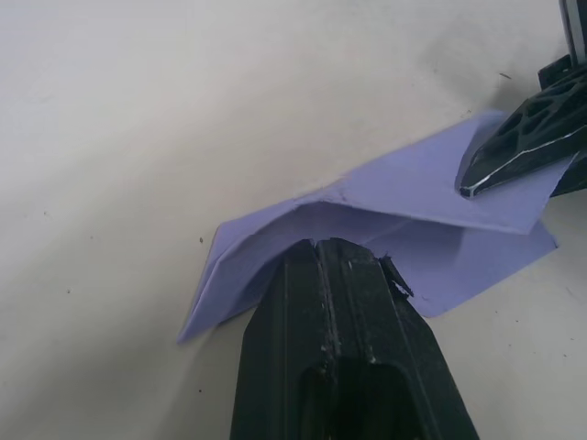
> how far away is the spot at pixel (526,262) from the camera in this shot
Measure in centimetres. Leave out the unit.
12.4
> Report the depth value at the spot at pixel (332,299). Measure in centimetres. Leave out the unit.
6.5
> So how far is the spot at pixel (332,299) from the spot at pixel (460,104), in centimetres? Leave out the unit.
14.6
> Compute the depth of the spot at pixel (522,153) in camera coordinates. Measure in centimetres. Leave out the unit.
11.8
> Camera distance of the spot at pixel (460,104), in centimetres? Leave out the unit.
17.1
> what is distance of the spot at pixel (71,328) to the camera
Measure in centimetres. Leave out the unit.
8.9
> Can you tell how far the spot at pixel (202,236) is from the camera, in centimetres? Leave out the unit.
10.8
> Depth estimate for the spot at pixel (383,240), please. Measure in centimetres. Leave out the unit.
10.5
